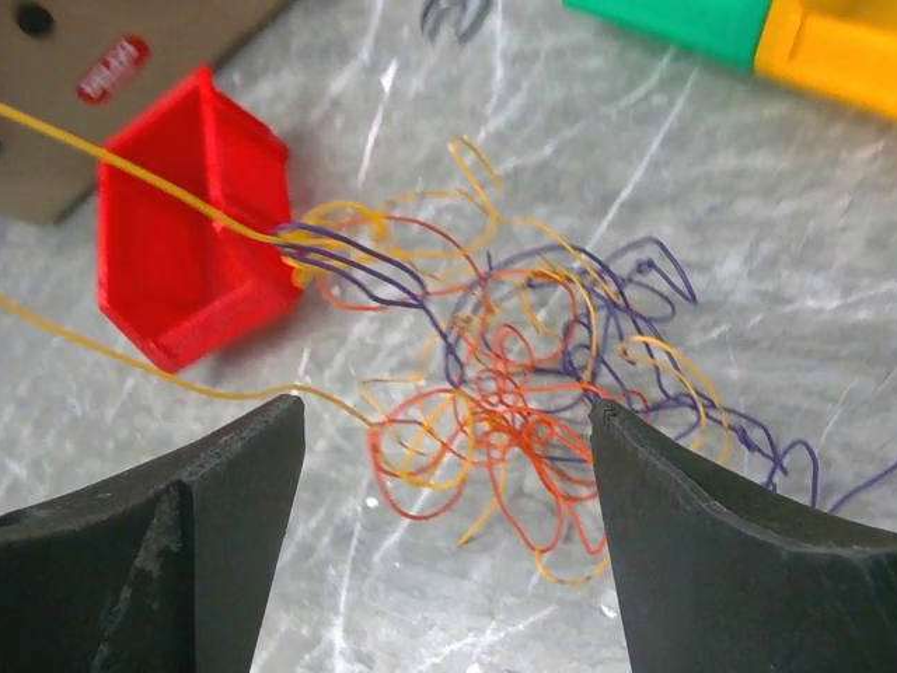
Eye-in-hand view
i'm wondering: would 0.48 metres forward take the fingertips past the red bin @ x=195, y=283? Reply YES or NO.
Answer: YES
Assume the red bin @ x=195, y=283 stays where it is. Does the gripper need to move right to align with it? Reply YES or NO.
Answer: NO
